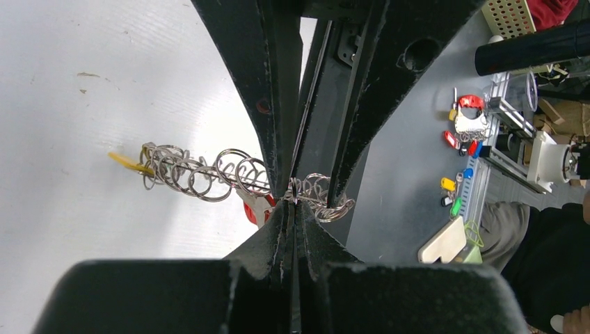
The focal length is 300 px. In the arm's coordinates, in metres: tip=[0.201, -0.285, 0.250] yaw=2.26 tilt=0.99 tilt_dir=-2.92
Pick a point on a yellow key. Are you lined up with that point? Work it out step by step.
Yellow key: pixel (125, 161)
Spot straight below the gripper: (270, 200)
Error right in the image: about -0.057 m
Error up in the image: about 0.020 m
Image right, in the arm's axes = (cos(yaw), sin(yaw)) = (cos(2.26), sin(2.26)) = (-0.636, 0.772)
Image up, in the arm's axes = (-sin(yaw), cos(yaw)) = (-0.772, -0.636)
Move = error right * image right + error up * image up = -0.057 * (-0.636, 0.772) + 0.020 * (-0.772, -0.636) = (0.021, -0.057) m
Target = tip + move = (0.201, -0.285) + (0.021, -0.057) = (0.222, -0.342) m
Distance to move = sqrt(0.021^2 + (-0.057)^2) = 0.061 m
Lined up (within 0.02 m)? 0.061 >= 0.02, so no
